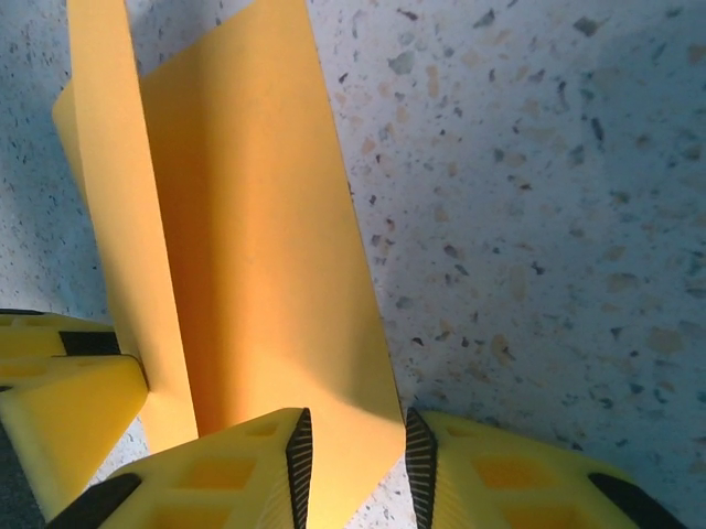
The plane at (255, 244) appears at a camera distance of 10.4 centimeters.
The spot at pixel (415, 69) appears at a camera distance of 7.1 centimeters.
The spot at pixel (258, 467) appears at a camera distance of 6.6 centimeters.
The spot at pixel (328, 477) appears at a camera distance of 11.4 centimeters.
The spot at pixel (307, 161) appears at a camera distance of 8.9 centimeters.
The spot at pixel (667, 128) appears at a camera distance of 5.5 centimeters.
